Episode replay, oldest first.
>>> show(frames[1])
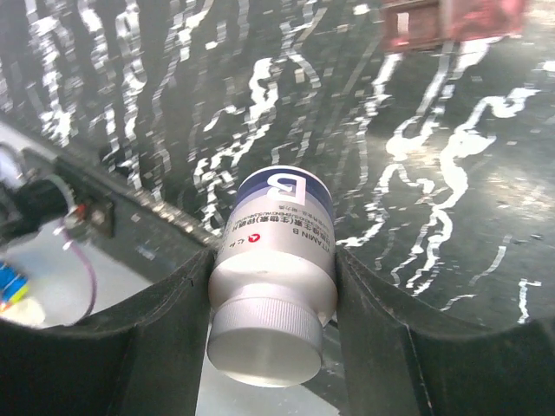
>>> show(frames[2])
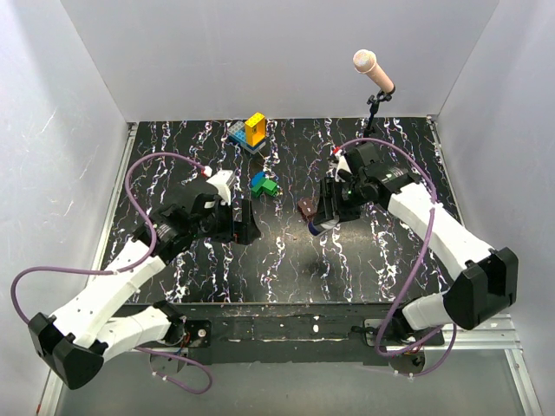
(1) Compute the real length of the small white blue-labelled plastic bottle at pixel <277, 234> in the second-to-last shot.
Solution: around 9.3 cm
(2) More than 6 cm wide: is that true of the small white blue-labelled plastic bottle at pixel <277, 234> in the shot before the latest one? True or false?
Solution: false
